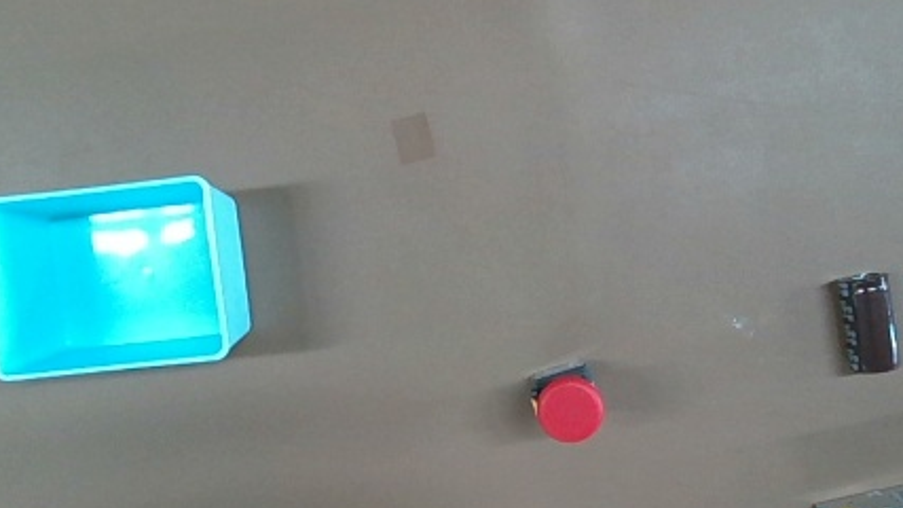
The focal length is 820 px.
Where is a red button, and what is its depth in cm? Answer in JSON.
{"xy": [569, 407], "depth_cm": 47.7}
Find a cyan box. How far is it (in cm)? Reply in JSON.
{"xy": [229, 271], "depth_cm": 50.8}
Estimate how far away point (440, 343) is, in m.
0.55
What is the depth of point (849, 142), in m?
0.53
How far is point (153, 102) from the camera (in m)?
0.54
